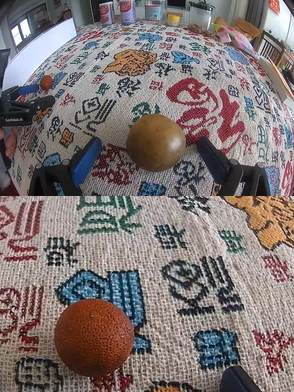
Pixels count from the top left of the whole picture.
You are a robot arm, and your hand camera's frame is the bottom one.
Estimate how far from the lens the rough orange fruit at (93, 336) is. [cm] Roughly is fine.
10 centimeters
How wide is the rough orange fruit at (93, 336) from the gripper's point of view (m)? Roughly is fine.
0.03 meters
